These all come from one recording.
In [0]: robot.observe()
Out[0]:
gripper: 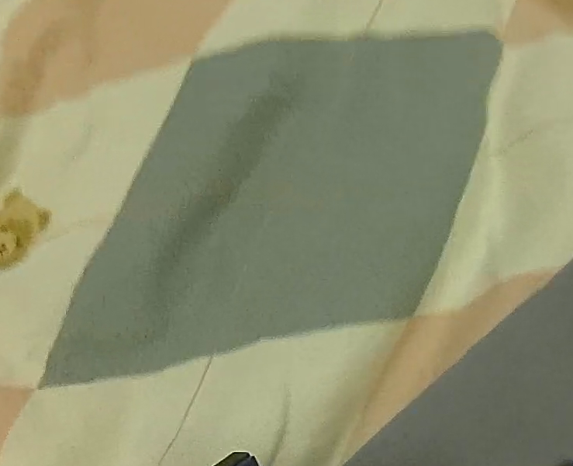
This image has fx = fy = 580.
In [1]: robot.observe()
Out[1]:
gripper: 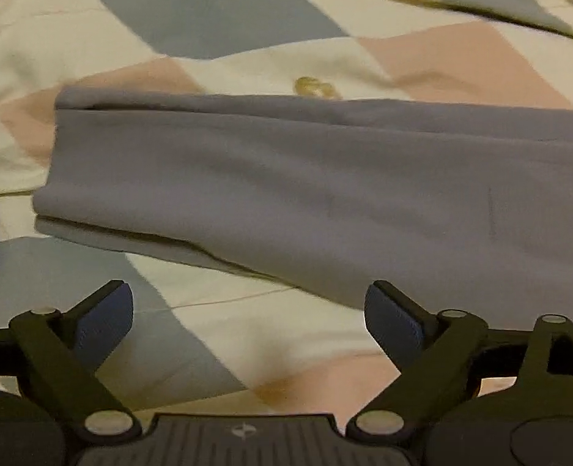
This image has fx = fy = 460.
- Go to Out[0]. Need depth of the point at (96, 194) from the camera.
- Roughly 21.1cm.
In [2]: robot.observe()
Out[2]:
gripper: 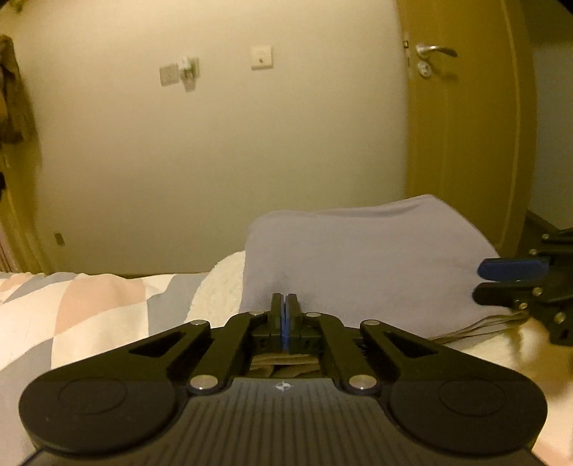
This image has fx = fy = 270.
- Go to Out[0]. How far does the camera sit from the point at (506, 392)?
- About 15.7cm.
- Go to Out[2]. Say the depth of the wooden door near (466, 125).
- Roughly 72.9cm from the viewpoint.
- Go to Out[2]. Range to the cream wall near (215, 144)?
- About 104.2cm from the camera.
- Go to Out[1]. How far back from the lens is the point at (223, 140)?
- The camera is 28.0cm from the point at (223, 140).
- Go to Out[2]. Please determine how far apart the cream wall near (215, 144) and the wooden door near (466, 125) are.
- My estimate is 98.5cm.
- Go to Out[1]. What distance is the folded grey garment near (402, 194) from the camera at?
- It's 29.5cm away.
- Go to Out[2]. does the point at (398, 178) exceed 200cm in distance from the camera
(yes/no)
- no
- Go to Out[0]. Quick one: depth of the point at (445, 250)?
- Around 18.6cm.
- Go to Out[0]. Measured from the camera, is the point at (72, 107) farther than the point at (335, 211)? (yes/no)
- yes
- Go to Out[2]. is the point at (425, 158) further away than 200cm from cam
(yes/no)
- no
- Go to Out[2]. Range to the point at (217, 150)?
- It's 105.6cm away.
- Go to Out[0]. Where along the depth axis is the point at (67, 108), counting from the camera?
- The point at (67, 108) sits about 22.8cm away.
